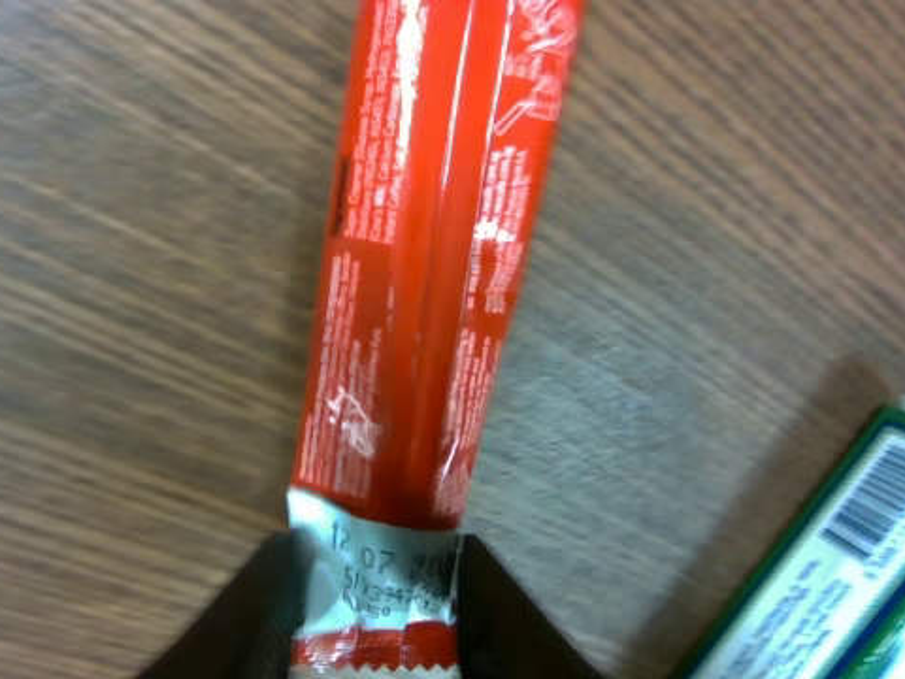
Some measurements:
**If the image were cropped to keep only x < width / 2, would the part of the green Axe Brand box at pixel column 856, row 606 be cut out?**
yes

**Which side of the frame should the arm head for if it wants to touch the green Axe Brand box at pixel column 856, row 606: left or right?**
right

